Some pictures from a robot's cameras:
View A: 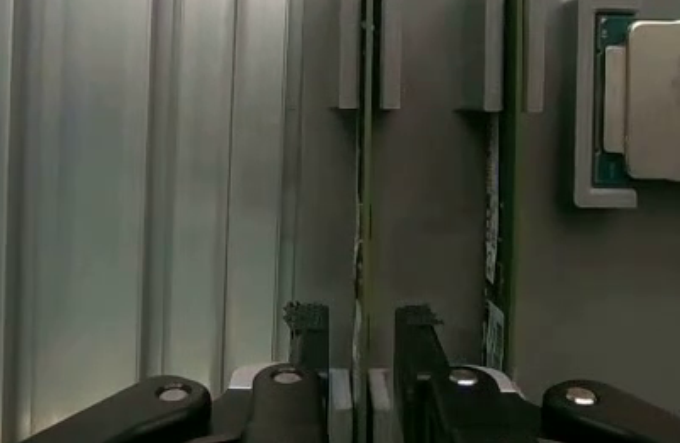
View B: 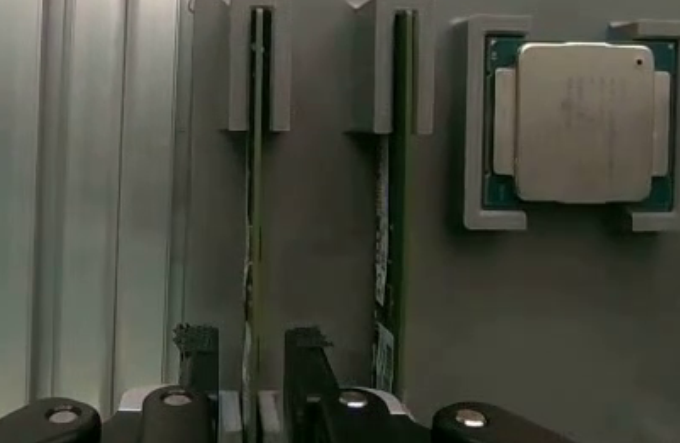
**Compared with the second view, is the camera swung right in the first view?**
no

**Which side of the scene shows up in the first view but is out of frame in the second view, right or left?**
left

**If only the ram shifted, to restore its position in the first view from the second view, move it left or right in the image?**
right

